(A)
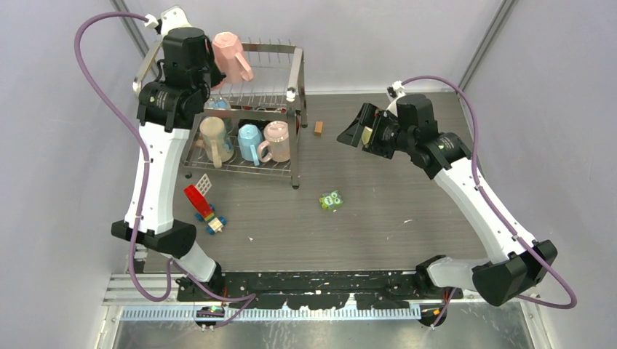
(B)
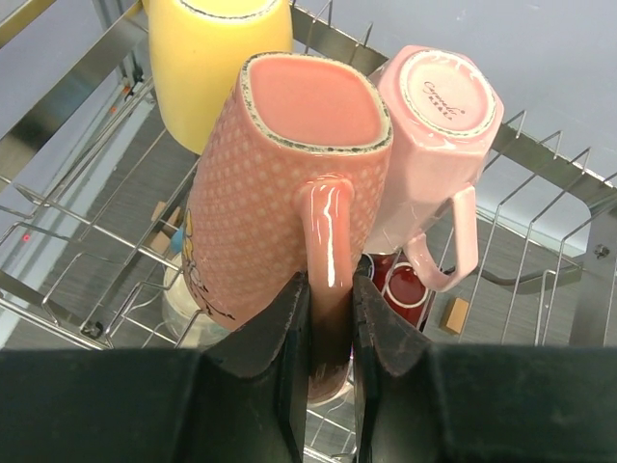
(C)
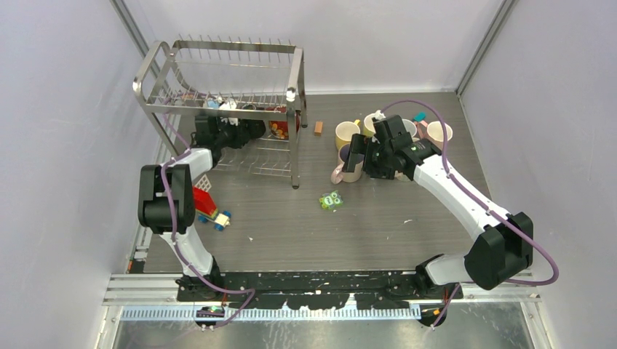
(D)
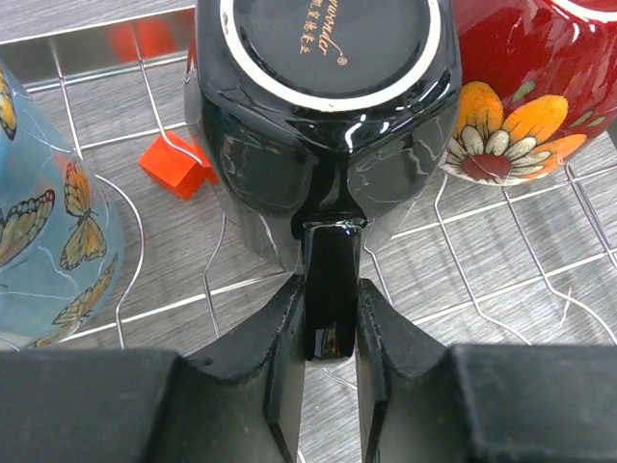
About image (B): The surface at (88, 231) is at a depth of 58 cm.
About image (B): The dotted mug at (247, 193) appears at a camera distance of 14 cm.
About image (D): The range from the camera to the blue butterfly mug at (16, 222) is 10 cm.
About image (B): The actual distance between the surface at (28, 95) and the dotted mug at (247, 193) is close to 51 cm.
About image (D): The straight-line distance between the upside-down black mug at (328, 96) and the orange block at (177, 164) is 14 cm.
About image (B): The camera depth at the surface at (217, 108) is 23 cm.
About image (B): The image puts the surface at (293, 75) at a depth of 14 cm.
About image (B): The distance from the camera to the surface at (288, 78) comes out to 14 cm.
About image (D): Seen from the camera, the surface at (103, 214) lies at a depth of 16 cm.
